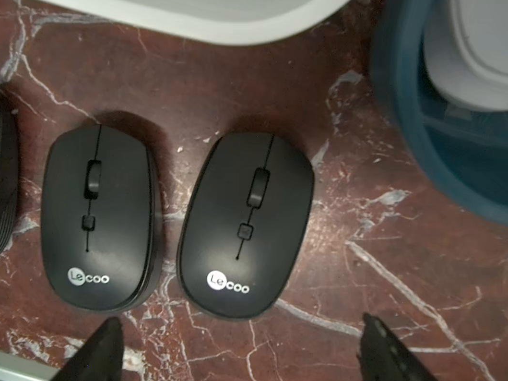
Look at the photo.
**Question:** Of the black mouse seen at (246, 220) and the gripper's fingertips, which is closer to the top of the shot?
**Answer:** The black mouse seen at (246, 220).

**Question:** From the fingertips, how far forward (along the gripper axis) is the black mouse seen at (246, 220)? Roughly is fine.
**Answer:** Roughly 6 cm.

